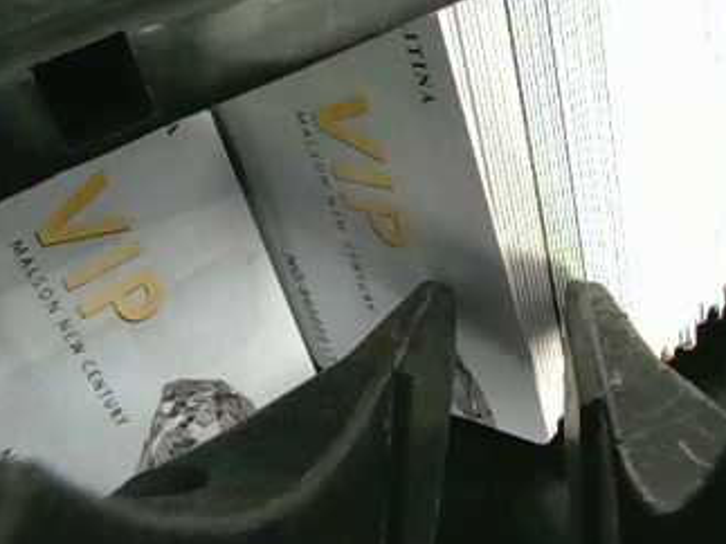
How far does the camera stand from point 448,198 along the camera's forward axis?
12.4cm

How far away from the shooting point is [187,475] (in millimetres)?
83

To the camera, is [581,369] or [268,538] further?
[581,369]

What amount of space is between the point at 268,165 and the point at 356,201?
1.8 centimetres

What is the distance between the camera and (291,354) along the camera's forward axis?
17.3 centimetres

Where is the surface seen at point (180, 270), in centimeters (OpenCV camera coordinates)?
(-2.7, -0.1, 15.8)

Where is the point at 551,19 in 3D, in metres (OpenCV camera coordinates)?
(0.023, -0.030, 0.114)

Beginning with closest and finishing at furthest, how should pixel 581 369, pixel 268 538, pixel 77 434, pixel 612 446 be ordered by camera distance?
1. pixel 268 538
2. pixel 612 446
3. pixel 581 369
4. pixel 77 434

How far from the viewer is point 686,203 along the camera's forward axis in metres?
0.145

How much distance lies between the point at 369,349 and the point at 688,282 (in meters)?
0.066

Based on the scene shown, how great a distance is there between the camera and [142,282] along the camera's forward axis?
0.155 m

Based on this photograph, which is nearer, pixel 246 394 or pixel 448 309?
pixel 448 309

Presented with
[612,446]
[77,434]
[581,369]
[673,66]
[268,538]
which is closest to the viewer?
[268,538]

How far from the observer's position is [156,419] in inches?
6.49

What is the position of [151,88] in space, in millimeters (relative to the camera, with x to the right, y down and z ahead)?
(-15, -13, 73)

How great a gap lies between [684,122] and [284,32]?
0.080 m

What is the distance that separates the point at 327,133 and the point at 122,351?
0.049 metres

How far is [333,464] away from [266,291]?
8.9 cm

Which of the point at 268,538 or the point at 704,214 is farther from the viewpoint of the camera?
the point at 704,214

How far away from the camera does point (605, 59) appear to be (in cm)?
12.1

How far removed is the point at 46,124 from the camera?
0.071 meters

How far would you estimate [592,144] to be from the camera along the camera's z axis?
0.127 meters
